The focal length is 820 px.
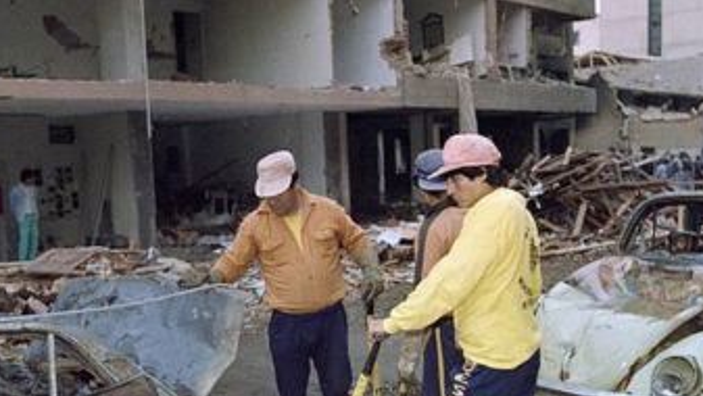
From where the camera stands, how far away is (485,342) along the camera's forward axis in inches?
133

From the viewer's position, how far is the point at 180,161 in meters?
19.5

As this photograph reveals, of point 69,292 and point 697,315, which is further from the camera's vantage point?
point 69,292

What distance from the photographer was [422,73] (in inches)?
726

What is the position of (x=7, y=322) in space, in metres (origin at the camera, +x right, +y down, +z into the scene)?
(-1.49, 0.54, 3.47)

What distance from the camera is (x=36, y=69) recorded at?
1512 centimetres

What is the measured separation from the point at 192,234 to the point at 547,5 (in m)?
14.4

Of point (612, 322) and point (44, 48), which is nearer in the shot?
point (612, 322)

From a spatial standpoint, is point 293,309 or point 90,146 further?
point 90,146

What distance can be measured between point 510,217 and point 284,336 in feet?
5.91

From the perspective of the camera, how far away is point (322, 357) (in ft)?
15.5

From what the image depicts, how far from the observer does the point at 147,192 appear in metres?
14.7

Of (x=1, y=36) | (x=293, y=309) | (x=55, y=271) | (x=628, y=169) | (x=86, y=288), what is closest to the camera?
(x=293, y=309)

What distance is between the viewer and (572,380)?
4.55 metres

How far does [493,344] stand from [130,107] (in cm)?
1157

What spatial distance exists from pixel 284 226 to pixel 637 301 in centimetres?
226

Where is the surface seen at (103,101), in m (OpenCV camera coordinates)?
(-3.77, -1.46, 12.41)

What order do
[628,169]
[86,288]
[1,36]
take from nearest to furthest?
1. [86,288]
2. [1,36]
3. [628,169]

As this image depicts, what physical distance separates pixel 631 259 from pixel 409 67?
42.6 feet

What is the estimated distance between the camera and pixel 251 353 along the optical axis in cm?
828

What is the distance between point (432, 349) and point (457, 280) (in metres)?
0.89

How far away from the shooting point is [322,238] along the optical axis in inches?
185

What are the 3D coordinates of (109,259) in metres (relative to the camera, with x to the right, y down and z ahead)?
(-3.25, 0.83, 10.84)
